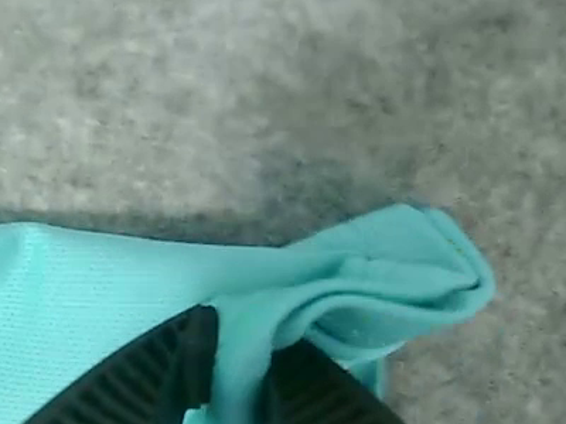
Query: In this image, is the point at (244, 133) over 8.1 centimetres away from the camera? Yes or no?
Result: yes
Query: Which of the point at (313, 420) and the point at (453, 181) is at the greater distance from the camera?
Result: the point at (453, 181)
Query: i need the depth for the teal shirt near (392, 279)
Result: about 13.3 centimetres
